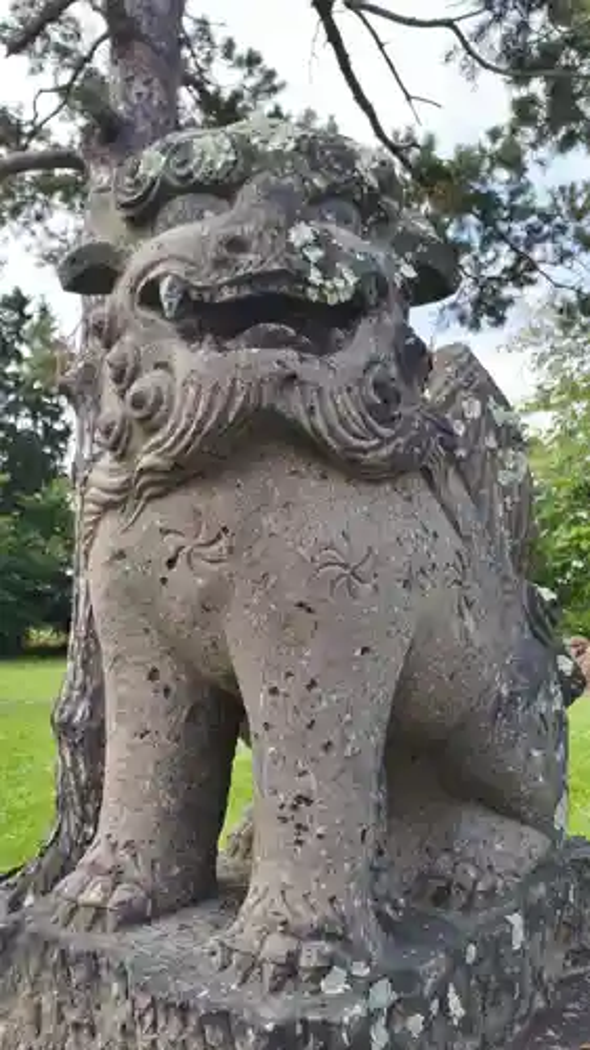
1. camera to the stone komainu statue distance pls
1.74 m
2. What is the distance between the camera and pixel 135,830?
1.85 m
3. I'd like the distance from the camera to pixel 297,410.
1.74 m
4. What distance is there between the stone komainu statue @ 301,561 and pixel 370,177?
0.45 m
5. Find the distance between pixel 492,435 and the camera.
2.07 m
